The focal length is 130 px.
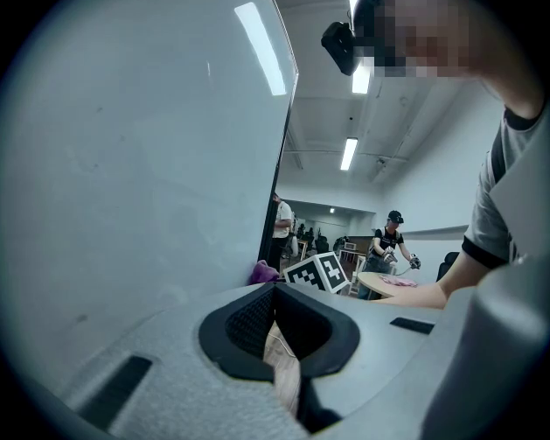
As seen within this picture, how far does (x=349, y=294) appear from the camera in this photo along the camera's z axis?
266.7 cm

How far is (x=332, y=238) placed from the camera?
4.79m

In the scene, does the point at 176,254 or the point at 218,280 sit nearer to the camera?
the point at 176,254

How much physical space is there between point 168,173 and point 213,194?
69 mm

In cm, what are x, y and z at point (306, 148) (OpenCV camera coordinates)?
(90.1, -204.0, 343.3)

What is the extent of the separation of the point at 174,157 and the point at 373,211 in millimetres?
4873

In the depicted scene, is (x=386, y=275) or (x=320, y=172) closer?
(x=386, y=275)

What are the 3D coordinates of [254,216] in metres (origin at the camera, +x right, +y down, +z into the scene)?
(-0.044, -0.008, 0.286)

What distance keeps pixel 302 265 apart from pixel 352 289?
11.898 feet

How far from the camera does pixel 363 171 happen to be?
11.734 ft

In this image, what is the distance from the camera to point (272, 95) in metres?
0.25

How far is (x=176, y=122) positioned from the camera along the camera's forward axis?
9.7 cm

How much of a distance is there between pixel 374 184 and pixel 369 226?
4.874 feet

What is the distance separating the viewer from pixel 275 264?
7.360 feet

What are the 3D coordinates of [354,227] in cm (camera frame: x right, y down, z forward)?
(292.2, 29.7, 445.0)

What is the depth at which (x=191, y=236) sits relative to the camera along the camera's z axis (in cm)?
14.9

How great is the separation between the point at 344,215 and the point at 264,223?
16.487ft

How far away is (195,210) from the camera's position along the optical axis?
0.15 metres

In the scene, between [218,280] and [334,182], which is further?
[334,182]

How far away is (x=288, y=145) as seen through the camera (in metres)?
3.42

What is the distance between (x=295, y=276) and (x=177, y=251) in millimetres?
174

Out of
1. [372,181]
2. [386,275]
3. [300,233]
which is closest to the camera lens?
[386,275]

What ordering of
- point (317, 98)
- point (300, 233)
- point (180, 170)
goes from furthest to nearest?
point (300, 233) → point (317, 98) → point (180, 170)
